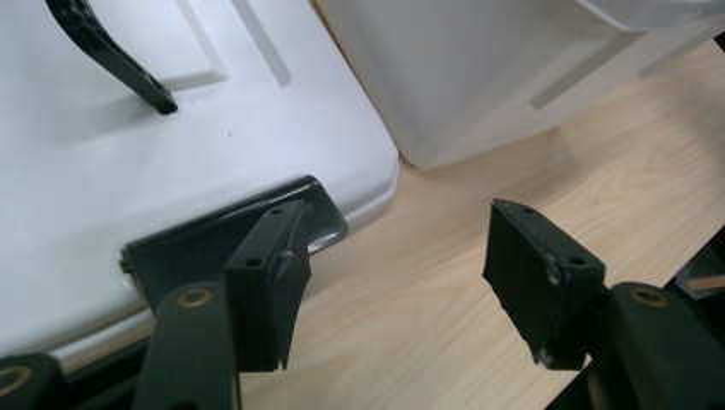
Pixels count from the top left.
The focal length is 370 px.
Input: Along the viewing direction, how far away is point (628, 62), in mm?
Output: The depth is 169 mm.
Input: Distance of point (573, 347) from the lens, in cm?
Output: Point (573, 347) sits about 7.3 cm away.
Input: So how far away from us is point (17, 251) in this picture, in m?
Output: Approximately 0.104 m.
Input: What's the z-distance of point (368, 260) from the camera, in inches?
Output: Roughly 6.8 in from the viewpoint.
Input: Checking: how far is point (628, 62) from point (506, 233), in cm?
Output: Roughly 13.9 cm in a straight line.
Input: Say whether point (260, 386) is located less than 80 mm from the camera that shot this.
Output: no
